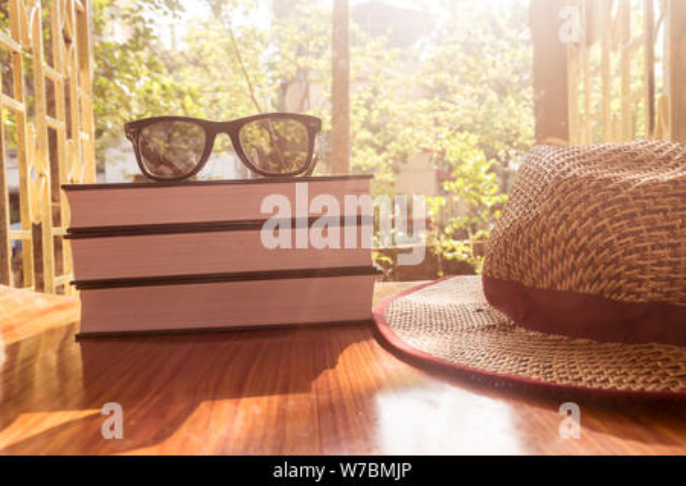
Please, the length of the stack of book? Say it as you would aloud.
Twenty centimetres
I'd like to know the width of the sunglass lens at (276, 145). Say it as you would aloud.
Six centimetres
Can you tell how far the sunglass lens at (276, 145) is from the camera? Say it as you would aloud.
Fifty-nine centimetres
